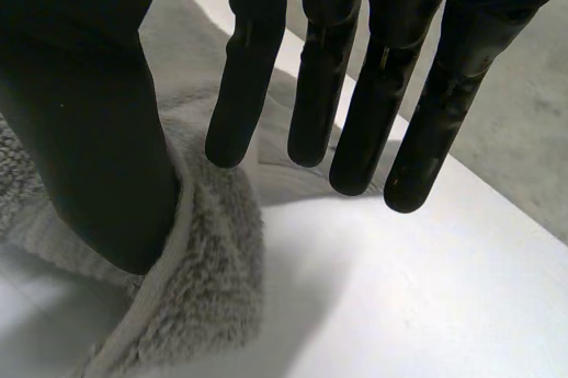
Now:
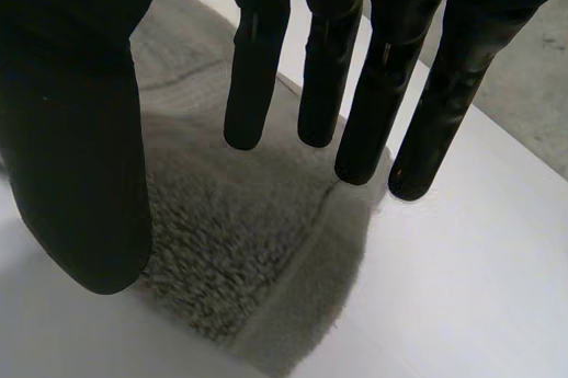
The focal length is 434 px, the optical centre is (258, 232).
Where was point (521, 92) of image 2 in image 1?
[516, 155]
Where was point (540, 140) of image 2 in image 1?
[537, 205]
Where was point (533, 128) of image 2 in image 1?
[530, 192]
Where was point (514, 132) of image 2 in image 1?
[510, 195]
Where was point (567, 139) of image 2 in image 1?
[567, 204]
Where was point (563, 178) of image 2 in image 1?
[564, 245]
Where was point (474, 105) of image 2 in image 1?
[466, 167]
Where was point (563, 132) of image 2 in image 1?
[562, 196]
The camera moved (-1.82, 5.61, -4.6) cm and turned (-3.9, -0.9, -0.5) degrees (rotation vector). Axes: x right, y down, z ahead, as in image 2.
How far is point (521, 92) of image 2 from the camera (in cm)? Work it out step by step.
Same point in image 1: (516, 155)
Lens distortion: small
Without the rotation = (516, 155) rotated by (3.9, 0.9, 0.5) degrees = (530, 126)
Shift in y = 126 - 92 = 34 px
Pixels from centre = 126 - 232 = -106 px
Depth = (focal length * move down - pixels from centre * move ahead) / shift = (434 * 5.61 - (-106) * (-4.6)) / 34 = (2434.74 - 487.6) / 34 = 1947.14 / 34 = 57.3 cm
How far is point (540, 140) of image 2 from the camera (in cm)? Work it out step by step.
Same point in image 1: (537, 205)
Lens distortion: small
Without the rotation = (537, 205) rotated by (3.9, 0.9, 0.5) degrees = (549, 177)
Shift in y = 177 - 140 = 37 px
Pixels from centre = 177 - 232 = -55 px
Depth = (focal length * move down - pixels from centre * move ahead) / shift = (434 * 5.61 - (-55) * (-4.6)) / 37 = (2434.74 - 253) / 37 = 2181.74 / 37 = 59.0 cm
